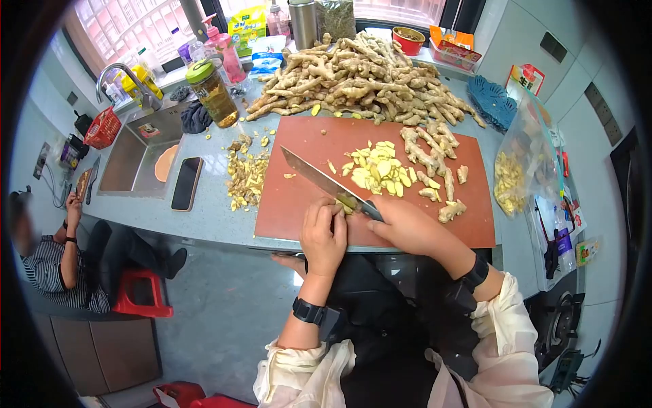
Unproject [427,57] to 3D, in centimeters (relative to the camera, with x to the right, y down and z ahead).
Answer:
(36.2, -50.8, 55.5)

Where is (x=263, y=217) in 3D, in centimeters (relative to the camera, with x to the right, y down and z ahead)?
(-12.8, 3.6, 40.3)

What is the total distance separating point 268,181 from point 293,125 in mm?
154

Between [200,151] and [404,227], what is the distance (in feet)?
1.751

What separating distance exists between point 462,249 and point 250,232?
387 mm

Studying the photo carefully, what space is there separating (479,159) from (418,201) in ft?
0.769

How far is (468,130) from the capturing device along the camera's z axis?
482 mm

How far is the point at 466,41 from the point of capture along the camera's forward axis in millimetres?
494

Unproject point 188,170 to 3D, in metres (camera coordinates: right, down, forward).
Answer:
(-0.363, -0.075, 0.456)

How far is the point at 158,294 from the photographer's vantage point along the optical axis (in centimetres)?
98.3

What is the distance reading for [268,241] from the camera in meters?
0.399

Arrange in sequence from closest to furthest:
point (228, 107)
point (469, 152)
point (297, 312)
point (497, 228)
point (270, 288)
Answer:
point (297, 312), point (497, 228), point (469, 152), point (228, 107), point (270, 288)

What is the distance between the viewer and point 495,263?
0.377 m

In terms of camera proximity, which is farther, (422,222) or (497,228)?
(497,228)

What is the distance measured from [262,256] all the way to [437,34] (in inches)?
53.21

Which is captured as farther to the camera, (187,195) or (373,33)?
(373,33)

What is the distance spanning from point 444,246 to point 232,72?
0.727 meters

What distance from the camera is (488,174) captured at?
16.77 inches

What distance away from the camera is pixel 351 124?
472 mm

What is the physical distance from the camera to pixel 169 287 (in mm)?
1112

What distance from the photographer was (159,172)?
66.5 centimetres

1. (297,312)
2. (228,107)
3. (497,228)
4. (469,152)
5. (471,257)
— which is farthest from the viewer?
(228,107)

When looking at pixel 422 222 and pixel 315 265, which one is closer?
pixel 422 222
